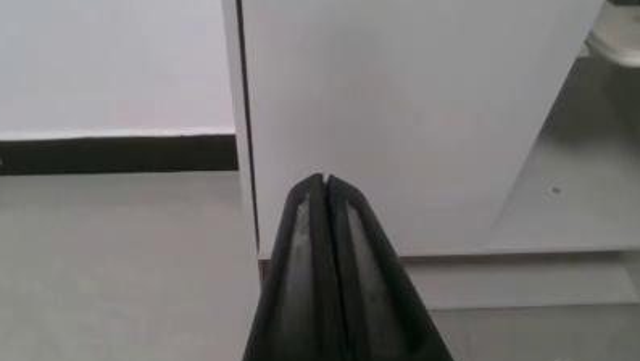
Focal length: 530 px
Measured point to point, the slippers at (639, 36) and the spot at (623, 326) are 352 millimeters apart.
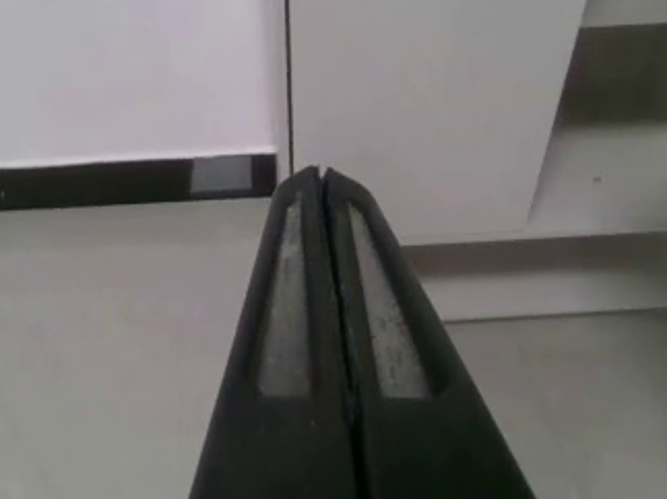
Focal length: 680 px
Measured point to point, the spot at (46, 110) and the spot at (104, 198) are 129 millimeters apart.
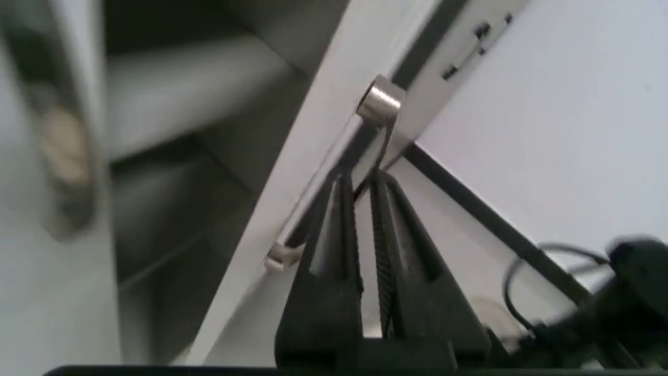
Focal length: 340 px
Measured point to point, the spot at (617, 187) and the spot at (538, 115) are 306 millimeters apart.
